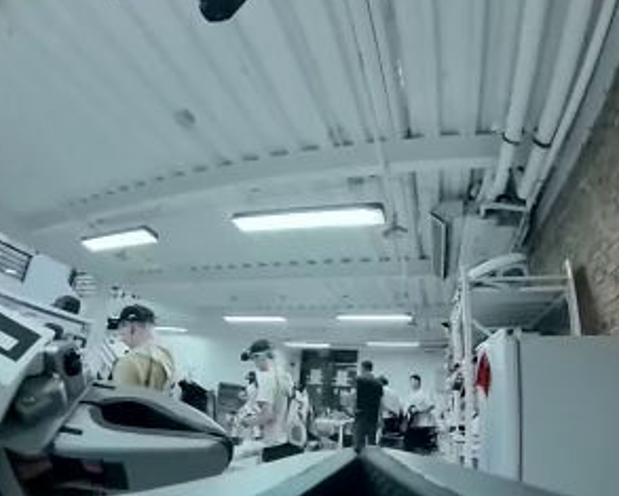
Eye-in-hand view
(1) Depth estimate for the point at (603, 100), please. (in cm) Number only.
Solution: 105.5
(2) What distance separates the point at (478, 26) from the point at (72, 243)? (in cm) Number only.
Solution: 466.7
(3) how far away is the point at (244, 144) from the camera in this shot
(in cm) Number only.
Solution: 234.1
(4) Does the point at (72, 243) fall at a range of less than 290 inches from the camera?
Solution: yes
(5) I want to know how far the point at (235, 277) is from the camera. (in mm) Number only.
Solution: 4223
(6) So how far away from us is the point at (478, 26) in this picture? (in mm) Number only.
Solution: 1291
